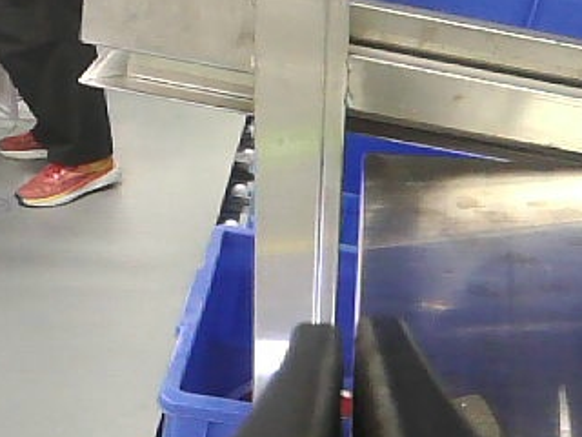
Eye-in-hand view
What depth does the camera see the surface at x=90, y=332 at? Answer in inches.
76.6 inches
What depth does the camera see the steel post near x=308, y=30 at? Answer in inches.
23.5 inches
What depth does the camera see the surface at x=388, y=295 at? Answer in inches.
18.4 inches
What depth does the camera see the surface at x=108, y=228 at? Answer in inches.
92.7 inches
What depth does the camera see the surface at x=233, y=40 at? Answer in inches.
25.6 inches
